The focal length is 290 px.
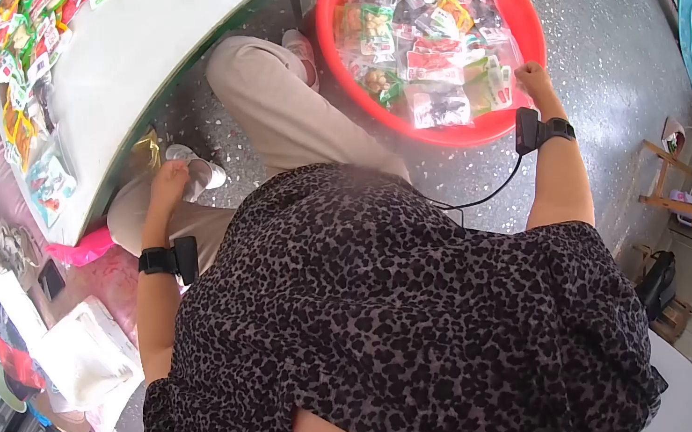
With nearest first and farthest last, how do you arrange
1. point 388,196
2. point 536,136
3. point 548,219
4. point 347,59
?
point 388,196, point 548,219, point 536,136, point 347,59

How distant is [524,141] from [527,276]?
0.297 m

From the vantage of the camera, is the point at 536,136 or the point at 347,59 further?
the point at 347,59

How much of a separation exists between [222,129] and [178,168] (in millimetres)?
394

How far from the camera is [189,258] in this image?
368mm

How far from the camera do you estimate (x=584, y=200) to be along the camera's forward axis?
0.844ft

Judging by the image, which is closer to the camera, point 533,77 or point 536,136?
point 536,136

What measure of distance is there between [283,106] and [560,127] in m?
0.392

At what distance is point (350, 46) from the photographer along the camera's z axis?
0.602 meters

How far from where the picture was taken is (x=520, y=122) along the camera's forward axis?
1.140ft

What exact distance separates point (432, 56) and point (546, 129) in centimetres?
38.9

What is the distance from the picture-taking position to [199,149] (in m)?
0.771

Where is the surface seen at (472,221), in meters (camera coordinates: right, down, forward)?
(0.424, 0.020, 0.895)

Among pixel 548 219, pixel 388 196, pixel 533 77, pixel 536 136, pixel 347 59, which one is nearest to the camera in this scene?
pixel 388 196

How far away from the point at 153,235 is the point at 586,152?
1398 mm

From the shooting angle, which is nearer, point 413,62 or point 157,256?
point 157,256

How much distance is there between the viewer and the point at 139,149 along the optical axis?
0.698 metres

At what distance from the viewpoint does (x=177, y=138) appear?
75.6 cm

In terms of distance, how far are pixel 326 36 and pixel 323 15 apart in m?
0.055

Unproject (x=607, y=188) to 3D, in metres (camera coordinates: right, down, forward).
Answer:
(1.195, -0.130, 0.900)

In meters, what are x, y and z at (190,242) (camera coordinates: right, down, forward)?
(-0.226, 0.038, 0.371)

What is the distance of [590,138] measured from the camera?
33.04 inches

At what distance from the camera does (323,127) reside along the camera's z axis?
0.380 meters
